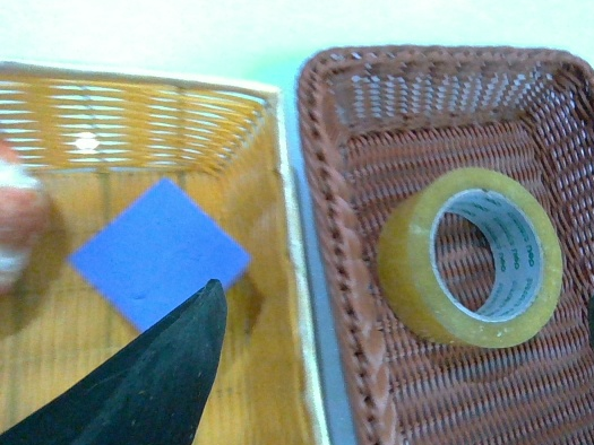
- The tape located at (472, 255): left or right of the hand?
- right
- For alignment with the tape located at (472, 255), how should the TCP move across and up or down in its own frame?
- right: 73 mm, then down: 129 mm
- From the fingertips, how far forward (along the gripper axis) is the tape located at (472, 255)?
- ~192 mm
